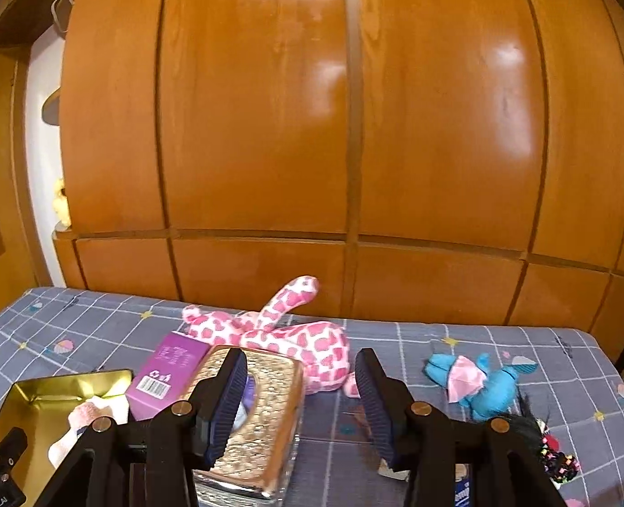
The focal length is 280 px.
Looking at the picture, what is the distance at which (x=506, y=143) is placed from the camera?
0.399 m

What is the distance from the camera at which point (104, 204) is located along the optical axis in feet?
1.778

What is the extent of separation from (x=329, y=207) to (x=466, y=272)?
30.4cm

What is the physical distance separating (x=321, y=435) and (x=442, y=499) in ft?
1.036

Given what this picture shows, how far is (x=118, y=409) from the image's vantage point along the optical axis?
281 mm

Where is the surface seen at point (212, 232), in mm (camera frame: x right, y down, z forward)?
(-200, -44, 541)

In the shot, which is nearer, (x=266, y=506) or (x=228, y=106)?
(x=266, y=506)

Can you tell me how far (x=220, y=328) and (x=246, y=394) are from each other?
131 mm

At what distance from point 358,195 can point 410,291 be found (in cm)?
21.8

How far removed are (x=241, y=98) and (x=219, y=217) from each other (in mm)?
235

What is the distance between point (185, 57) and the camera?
0.403 m

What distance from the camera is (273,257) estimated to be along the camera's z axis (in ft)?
1.775

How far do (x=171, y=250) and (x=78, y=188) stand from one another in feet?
1.152

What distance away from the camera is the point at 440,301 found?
532 millimetres

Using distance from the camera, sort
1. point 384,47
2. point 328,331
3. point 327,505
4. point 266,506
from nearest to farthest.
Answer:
point 266,506 < point 327,505 < point 328,331 < point 384,47

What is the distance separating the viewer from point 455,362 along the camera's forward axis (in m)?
0.354

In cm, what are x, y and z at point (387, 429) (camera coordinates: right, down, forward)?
(2.3, 5.1, 6.9)

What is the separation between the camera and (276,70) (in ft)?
1.336

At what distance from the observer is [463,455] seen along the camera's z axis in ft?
0.187

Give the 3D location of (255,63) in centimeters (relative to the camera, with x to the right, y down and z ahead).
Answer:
(-9.4, -34.0, 40.4)

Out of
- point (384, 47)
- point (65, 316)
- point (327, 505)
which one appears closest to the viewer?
point (327, 505)

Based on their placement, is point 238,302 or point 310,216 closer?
point 310,216

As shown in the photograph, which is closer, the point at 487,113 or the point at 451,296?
the point at 487,113
